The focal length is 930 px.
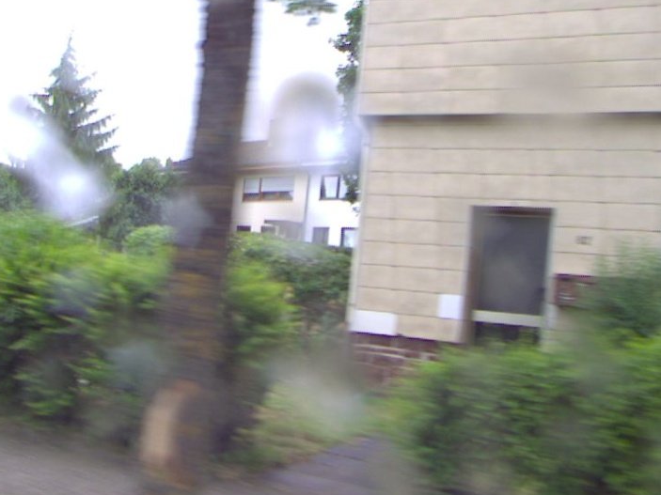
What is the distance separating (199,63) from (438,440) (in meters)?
3.56

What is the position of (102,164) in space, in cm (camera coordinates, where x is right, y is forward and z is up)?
(-900, 3619, 313)

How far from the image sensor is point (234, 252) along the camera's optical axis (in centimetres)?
287

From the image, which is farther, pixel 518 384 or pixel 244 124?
pixel 518 384

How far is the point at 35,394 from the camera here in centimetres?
709

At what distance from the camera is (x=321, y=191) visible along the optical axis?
4982cm

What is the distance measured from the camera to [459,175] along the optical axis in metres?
11.1

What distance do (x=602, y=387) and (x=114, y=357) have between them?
3266 millimetres

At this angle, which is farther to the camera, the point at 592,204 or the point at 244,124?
the point at 592,204

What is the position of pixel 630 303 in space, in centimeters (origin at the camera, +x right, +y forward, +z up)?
(257, 833, -48)

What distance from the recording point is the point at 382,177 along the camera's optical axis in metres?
11.5

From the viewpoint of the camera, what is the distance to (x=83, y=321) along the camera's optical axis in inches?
267

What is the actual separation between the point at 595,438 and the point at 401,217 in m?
6.28

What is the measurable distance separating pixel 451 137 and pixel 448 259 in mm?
1366

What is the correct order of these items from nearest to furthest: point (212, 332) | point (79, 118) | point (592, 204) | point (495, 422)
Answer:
point (212, 332) → point (495, 422) → point (592, 204) → point (79, 118)

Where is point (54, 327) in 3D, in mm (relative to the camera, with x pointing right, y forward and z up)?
(-2091, 6825, -579)

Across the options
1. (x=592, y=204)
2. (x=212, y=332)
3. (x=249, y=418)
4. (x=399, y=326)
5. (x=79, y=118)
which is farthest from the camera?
(x=79, y=118)

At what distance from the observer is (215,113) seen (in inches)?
112

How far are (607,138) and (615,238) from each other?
1043mm

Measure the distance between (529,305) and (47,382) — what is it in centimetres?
590

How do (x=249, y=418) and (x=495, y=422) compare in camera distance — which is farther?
(x=249, y=418)

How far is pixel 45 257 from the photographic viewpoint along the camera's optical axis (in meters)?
7.19

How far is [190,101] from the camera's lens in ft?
9.45
